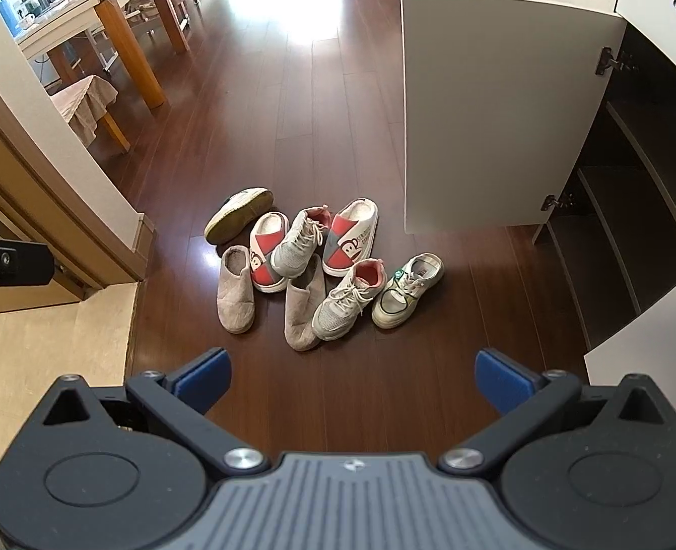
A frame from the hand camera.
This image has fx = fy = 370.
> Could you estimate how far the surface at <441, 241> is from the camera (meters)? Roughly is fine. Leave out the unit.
1.07
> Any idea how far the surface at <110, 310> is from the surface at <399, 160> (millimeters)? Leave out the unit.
1107
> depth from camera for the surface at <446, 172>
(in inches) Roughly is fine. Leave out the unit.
29
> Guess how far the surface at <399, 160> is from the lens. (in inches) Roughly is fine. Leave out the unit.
49
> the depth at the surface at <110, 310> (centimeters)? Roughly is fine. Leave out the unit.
109
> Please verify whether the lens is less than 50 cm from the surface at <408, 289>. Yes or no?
no
